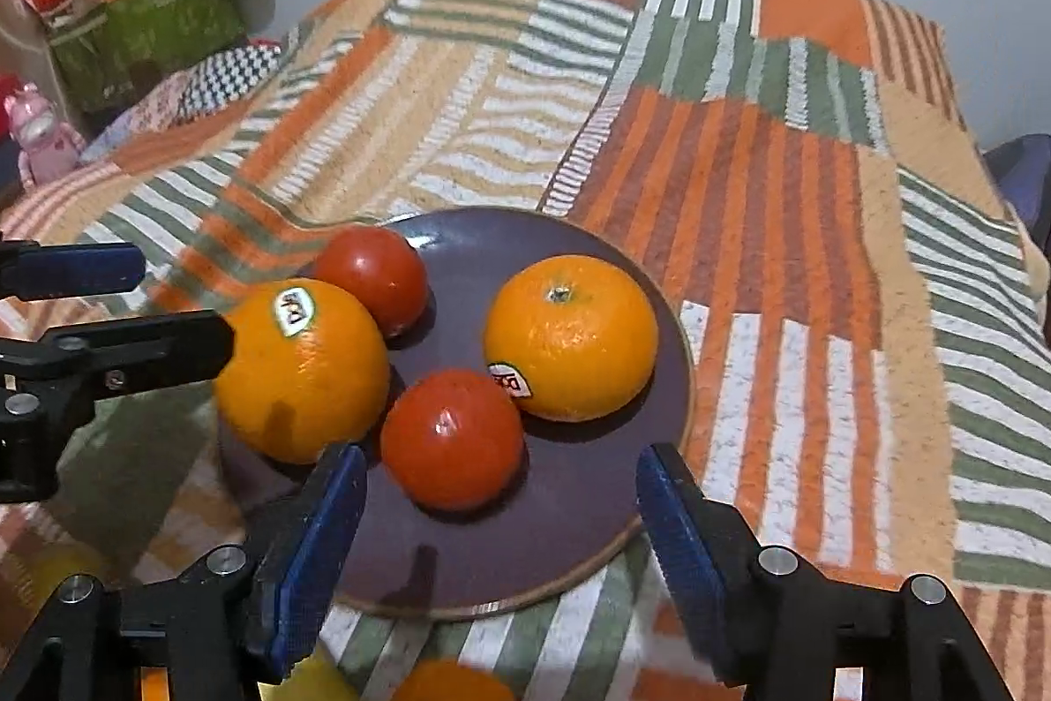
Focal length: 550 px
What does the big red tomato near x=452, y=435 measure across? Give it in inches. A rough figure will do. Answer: My estimate is 2in.
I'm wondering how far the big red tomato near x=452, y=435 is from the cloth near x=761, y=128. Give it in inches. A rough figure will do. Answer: The distance is about 11in.
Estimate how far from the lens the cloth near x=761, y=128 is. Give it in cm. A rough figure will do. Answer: Somewhere near 32cm.
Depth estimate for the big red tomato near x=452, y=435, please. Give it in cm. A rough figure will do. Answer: I'd say 16cm.
